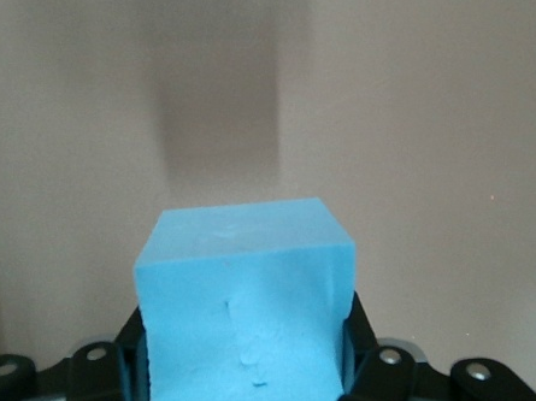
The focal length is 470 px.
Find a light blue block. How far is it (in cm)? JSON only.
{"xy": [245, 285], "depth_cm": 12.9}
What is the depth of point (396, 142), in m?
0.280
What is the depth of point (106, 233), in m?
0.266
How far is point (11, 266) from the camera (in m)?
0.262
